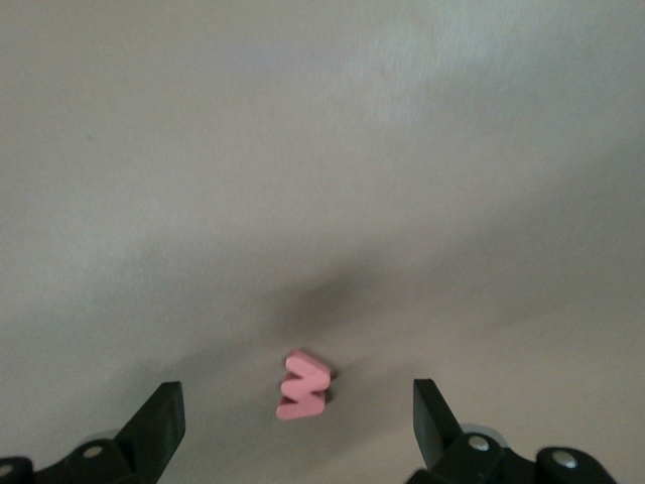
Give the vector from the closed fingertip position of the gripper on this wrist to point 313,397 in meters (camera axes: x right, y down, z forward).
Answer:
(0.005, 0.019, 0.034)

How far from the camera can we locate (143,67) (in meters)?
0.182

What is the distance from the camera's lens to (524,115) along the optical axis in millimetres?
182

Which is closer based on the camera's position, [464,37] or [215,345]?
[464,37]

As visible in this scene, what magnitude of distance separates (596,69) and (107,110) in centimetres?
23.0

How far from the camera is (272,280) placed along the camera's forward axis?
7.76 inches

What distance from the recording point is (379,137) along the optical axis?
0.608ft

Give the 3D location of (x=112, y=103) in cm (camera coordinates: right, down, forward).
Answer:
(-10.1, -6.7, 18.5)

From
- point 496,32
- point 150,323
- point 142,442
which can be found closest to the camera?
point 142,442

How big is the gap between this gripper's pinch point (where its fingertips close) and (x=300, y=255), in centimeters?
6.2

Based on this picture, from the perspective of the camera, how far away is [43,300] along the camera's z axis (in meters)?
0.201

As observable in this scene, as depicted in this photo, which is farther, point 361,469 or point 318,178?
point 361,469

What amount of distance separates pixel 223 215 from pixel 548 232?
0.527 feet

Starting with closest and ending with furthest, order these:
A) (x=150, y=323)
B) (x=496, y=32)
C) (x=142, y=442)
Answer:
(x=142, y=442) → (x=496, y=32) → (x=150, y=323)

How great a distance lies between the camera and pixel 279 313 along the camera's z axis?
0.200 meters

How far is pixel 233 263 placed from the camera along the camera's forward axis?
0.643ft

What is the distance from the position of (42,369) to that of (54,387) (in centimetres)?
1.2

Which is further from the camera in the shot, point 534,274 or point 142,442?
point 534,274

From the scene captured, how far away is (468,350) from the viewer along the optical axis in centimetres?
20.2

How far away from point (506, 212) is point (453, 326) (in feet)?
0.206

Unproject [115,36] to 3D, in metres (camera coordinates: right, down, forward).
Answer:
(-0.097, -0.096, 0.180)

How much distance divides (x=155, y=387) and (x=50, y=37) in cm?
18.0

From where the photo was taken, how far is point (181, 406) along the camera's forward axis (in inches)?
5.86

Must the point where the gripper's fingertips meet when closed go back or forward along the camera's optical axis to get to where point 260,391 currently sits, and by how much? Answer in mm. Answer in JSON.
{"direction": "forward", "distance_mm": 44}

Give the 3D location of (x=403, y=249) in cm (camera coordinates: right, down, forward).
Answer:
(3.9, 0.3, 19.4)

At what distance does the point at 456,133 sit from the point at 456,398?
13.7 centimetres

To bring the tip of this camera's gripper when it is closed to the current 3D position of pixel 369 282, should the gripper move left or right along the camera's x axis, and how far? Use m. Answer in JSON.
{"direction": "right", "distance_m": 0.033}
